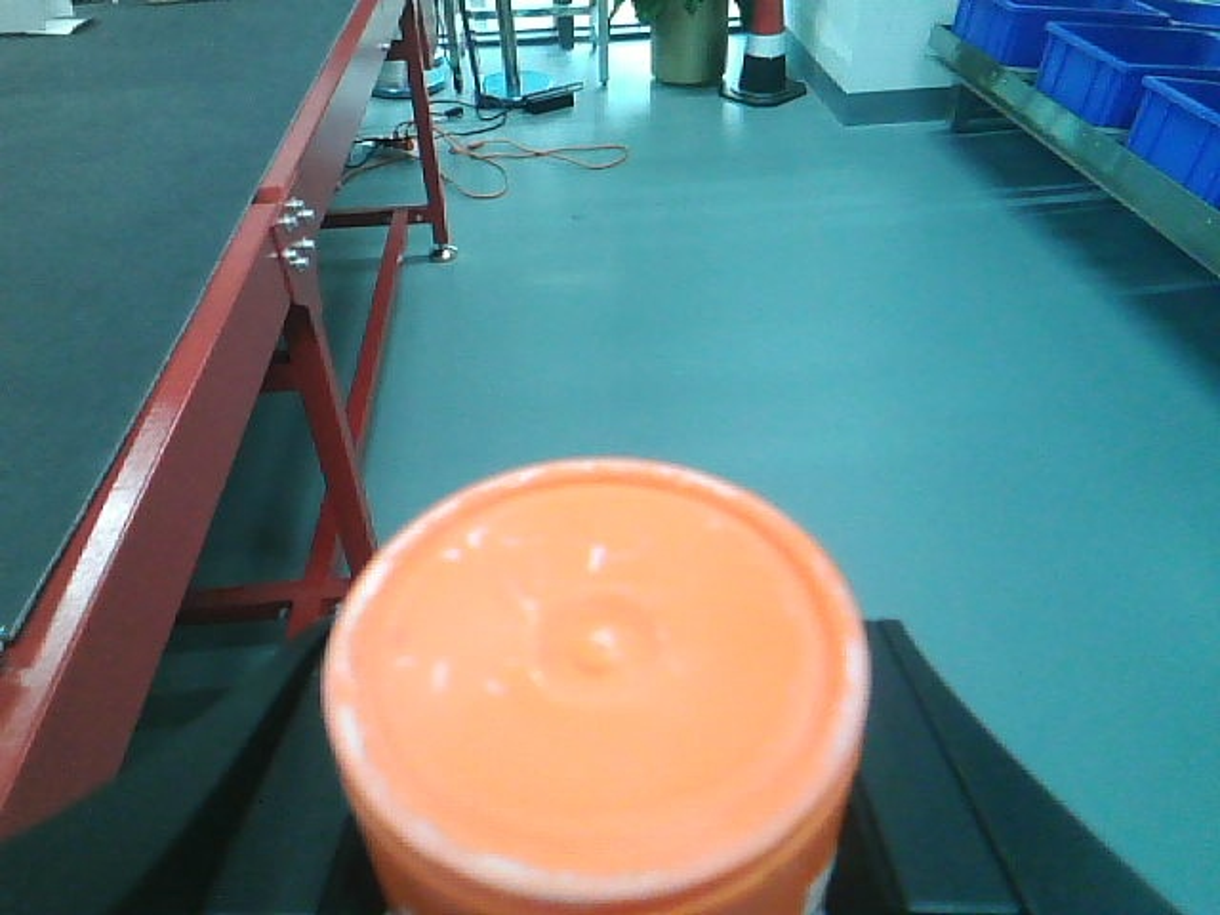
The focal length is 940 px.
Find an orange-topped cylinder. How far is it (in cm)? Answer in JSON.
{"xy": [595, 649], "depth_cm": 9.0}
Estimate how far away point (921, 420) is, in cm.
182.6
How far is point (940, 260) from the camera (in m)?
2.277
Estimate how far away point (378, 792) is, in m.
0.080
